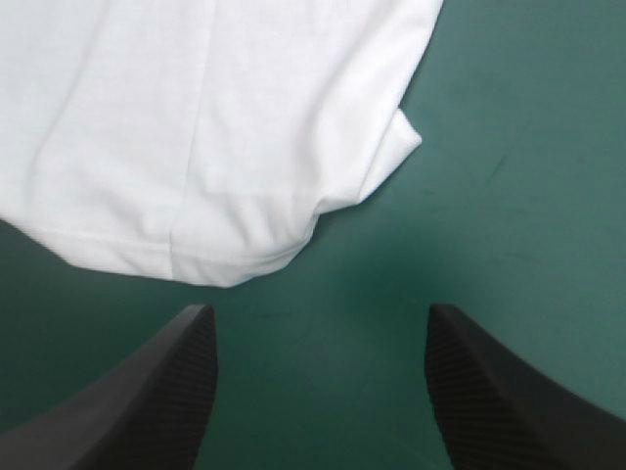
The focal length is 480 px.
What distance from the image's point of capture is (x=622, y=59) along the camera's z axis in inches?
9.27

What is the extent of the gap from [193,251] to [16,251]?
112mm

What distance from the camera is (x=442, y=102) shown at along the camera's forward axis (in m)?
0.251

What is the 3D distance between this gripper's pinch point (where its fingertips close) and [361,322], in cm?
13.4

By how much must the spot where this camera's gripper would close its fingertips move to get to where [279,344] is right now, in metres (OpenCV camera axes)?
(-0.019, 0.039, 0.137)

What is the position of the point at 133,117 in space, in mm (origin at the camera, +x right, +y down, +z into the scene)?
(-103, -55, 280)

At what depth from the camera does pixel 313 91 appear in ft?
0.849

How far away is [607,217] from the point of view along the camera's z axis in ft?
0.766

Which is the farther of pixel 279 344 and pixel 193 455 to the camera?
pixel 279 344

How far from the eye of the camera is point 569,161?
238 millimetres

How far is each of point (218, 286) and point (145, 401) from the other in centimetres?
19.0

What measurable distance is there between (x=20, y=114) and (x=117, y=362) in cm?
15.9

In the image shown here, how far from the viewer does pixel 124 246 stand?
27.7cm

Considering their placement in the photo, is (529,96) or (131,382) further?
(529,96)

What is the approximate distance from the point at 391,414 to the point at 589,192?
5.77 inches

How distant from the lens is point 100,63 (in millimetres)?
285

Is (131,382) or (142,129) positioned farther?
(142,129)

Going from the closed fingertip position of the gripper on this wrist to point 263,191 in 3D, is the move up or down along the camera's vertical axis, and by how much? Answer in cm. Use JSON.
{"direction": "up", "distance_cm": 4.3}

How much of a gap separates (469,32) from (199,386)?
0.722 feet

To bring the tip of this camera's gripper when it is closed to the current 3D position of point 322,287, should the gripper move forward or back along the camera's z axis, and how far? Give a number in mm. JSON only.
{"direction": "forward", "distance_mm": 134}

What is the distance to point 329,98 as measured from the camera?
0.819ft

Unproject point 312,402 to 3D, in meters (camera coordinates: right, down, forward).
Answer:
(0.000, 0.100, 0.254)

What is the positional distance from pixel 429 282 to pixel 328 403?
0.082 meters

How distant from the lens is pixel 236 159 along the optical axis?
266 mm

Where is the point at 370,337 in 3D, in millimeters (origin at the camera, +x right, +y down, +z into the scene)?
(30, 65, 251)
